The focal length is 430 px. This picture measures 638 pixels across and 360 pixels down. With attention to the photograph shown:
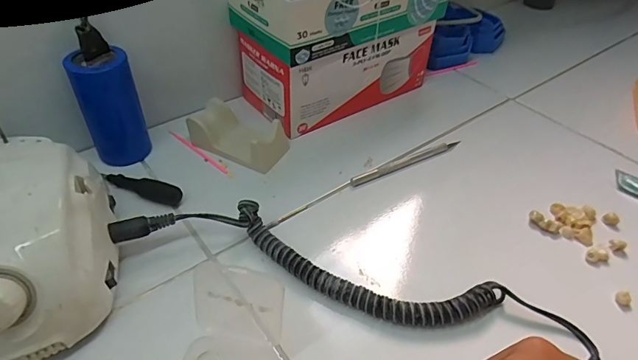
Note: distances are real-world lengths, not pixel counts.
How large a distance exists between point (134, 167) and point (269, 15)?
0.19 metres

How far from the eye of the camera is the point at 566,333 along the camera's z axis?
0.30 m

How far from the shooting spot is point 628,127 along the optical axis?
1.526 ft

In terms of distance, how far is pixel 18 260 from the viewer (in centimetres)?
24.9

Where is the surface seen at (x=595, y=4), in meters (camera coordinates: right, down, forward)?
(0.483, -0.306, 0.752)

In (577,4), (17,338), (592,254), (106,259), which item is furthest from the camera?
(577,4)

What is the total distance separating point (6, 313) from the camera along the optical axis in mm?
236

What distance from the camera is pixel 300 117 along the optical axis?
43.5 cm

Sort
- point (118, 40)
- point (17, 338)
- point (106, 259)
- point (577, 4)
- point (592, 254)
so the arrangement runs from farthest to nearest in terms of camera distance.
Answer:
point (577, 4) → point (118, 40) → point (592, 254) → point (106, 259) → point (17, 338)

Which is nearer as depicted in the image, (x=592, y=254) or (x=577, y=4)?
(x=592, y=254)

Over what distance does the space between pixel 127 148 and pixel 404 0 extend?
11.78 inches

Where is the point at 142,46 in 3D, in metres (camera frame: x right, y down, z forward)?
(-0.219, -0.165, 0.533)

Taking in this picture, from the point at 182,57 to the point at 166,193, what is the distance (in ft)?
0.83

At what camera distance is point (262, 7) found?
378 millimetres

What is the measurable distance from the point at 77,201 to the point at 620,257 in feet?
1.35

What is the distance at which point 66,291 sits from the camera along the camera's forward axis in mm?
260

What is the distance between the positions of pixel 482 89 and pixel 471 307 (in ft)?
1.15

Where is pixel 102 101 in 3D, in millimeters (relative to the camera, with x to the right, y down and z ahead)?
(-183, -66, 364)

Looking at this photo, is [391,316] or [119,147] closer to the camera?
[391,316]

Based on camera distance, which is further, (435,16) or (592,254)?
(435,16)

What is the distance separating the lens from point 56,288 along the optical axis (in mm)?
257

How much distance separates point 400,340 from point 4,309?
238 millimetres

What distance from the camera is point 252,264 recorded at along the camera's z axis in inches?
13.08
